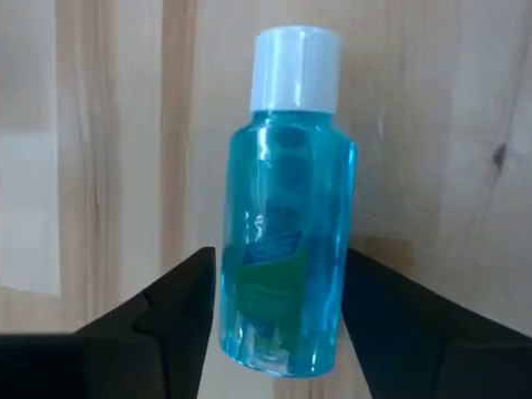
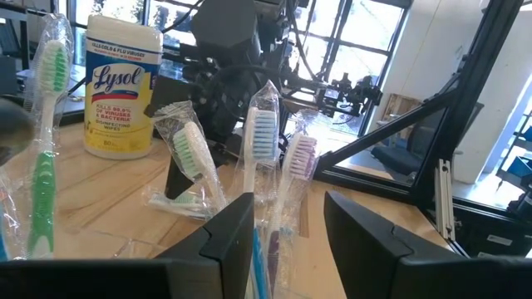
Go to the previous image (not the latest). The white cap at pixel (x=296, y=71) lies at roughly 3 inches from the camera.
